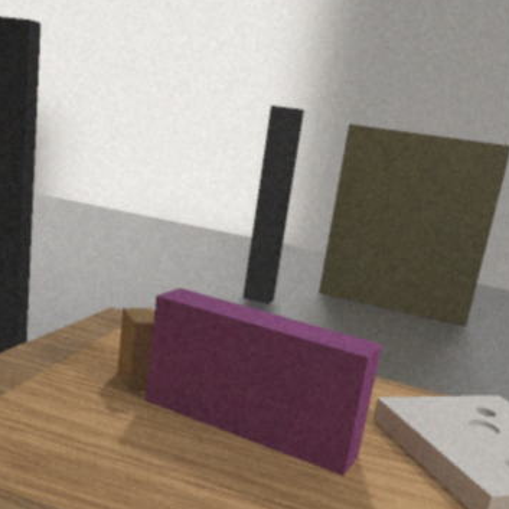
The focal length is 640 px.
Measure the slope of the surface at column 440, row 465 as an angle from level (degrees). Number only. 89
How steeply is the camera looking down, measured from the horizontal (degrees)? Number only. 12
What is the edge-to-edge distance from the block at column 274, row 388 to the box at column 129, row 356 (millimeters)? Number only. 5
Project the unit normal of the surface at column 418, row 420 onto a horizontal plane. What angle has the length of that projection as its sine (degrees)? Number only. 1
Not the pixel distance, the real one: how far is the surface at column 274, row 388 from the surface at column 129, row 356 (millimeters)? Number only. 138
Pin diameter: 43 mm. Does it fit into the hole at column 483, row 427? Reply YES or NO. NO
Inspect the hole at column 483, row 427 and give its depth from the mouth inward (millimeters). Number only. 4
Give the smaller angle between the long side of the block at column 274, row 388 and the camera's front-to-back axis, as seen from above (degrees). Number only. 66
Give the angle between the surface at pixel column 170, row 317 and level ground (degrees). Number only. 90
